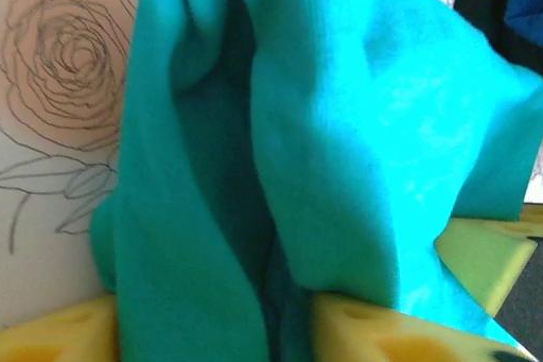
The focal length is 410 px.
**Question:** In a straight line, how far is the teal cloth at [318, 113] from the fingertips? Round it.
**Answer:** 5cm

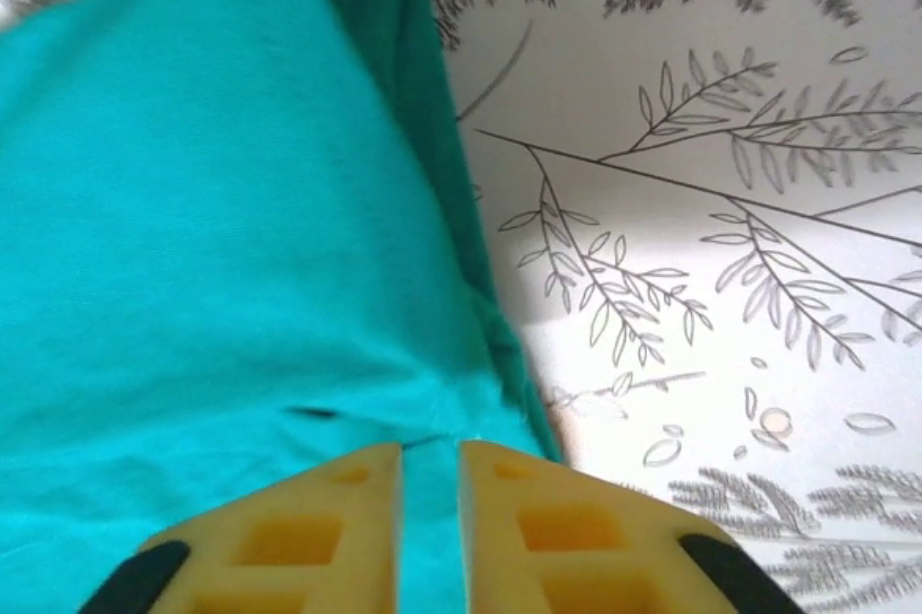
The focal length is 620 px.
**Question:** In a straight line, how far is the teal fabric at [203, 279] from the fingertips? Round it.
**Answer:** 6cm

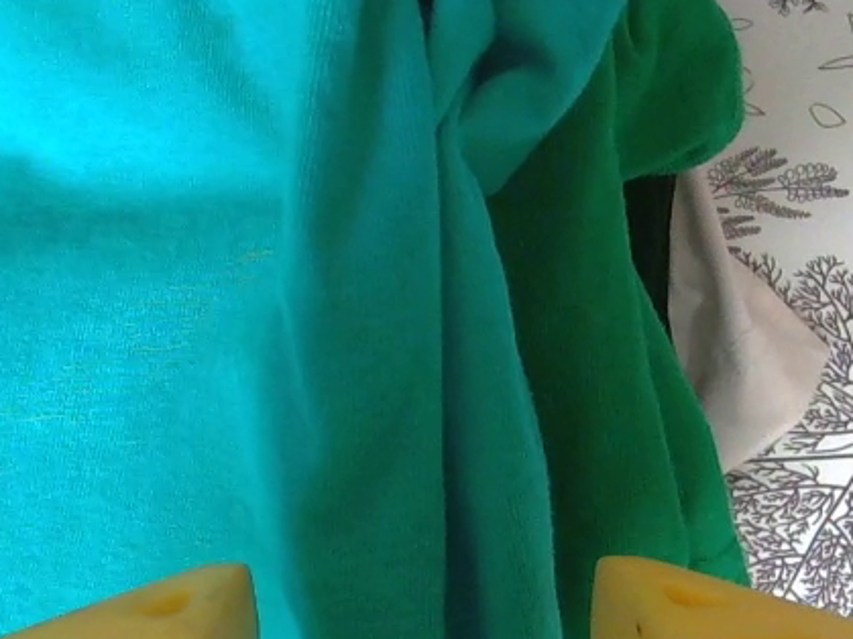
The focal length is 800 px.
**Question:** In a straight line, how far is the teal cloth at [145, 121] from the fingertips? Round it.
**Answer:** 8cm

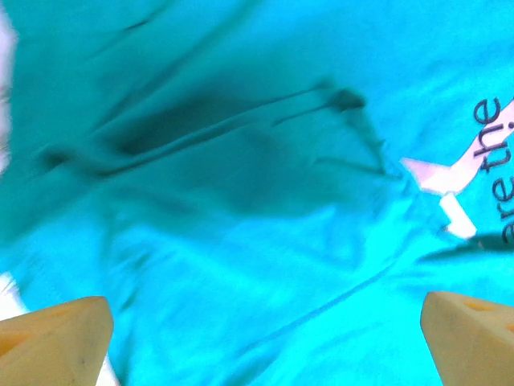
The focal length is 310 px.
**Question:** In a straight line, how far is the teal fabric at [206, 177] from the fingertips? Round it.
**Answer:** 8cm

